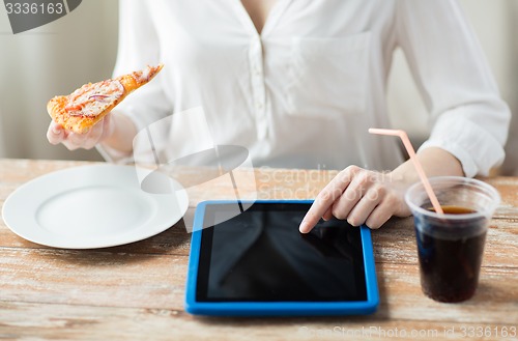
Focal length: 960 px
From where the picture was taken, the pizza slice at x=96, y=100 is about 119.0 centimeters away.
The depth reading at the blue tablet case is 97.7 centimeters.
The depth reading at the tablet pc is 105.0 centimeters.
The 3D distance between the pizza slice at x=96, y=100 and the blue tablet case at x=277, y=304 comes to 37.8 centimeters.
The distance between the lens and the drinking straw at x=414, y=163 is 98.8 centimeters.
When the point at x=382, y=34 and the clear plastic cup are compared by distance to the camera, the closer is the clear plastic cup.
